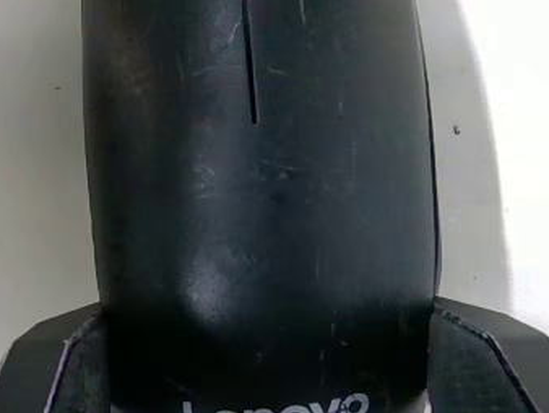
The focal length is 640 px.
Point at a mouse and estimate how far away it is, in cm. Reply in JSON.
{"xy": [260, 171], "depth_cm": 8.5}
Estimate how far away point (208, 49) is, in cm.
8.7
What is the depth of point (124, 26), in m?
0.094
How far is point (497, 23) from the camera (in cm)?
12.3
